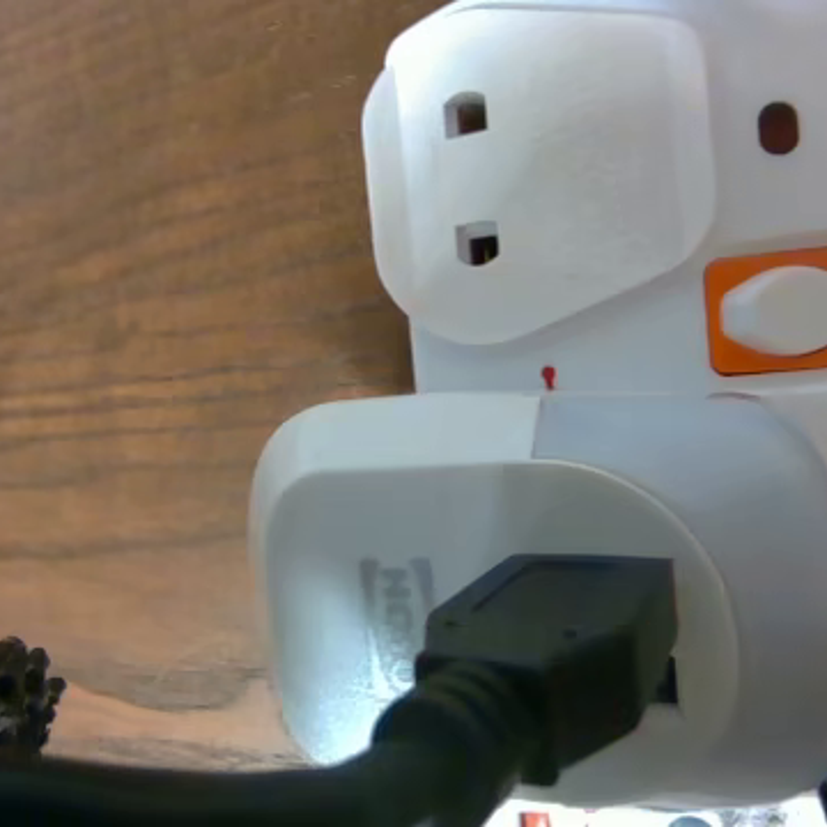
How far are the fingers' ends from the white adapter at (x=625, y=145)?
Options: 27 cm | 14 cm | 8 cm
8 cm
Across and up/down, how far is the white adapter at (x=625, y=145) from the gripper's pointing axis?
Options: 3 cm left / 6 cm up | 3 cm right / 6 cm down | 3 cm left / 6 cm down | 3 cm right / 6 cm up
3 cm right / 6 cm up
